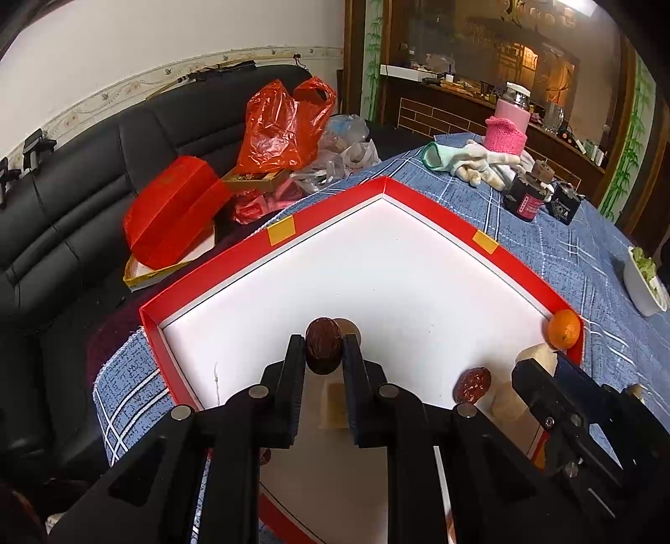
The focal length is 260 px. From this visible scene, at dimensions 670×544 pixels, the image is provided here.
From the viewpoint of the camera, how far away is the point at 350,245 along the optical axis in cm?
22.0

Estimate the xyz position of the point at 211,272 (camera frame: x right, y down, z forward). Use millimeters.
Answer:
(-78, -1, 171)

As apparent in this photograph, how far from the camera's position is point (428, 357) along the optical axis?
0.154m

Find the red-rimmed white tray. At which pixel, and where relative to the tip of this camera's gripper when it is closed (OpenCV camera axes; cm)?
(377,185), offset (5.7, -12.8, 12.5)

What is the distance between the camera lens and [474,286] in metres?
0.195

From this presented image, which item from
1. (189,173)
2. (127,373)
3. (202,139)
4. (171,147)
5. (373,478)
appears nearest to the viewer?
(373,478)

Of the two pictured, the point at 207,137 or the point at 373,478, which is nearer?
the point at 373,478

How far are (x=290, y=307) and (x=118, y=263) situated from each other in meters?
0.858

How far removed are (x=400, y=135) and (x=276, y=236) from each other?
109.7cm

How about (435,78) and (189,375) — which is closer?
(189,375)

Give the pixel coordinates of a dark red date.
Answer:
(321, 345)

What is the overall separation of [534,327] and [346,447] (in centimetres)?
18.6

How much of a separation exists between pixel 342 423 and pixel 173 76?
1271 millimetres

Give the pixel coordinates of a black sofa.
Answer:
(83, 167)

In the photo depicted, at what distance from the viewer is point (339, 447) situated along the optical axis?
11.8cm

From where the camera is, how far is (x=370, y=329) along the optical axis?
0.549 ft

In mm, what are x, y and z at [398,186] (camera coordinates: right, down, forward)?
(80, -92, 252)

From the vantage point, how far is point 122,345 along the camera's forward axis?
0.147 m

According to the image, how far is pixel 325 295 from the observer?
0.185 metres

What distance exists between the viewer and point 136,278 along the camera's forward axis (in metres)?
0.572
